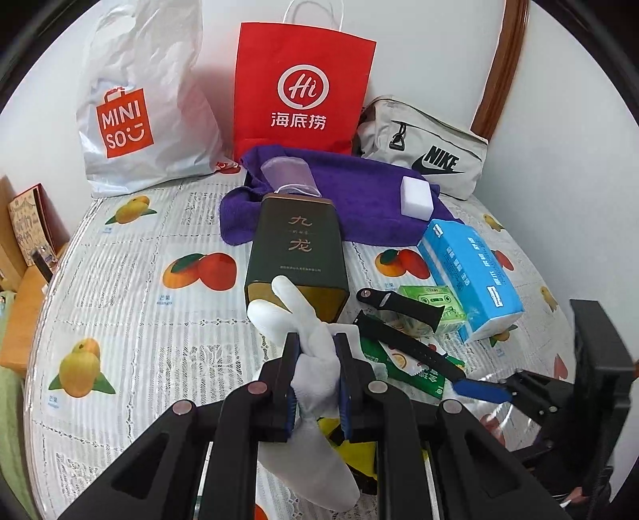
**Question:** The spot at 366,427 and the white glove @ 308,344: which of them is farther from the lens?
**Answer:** white glove @ 308,344

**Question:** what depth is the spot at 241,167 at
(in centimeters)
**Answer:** 39.9

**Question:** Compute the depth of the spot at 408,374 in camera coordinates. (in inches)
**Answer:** 7.8

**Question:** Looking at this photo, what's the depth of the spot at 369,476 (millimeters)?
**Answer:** 130

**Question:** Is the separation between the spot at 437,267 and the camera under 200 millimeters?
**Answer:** No.

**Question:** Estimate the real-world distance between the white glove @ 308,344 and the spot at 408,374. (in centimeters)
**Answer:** 13.5

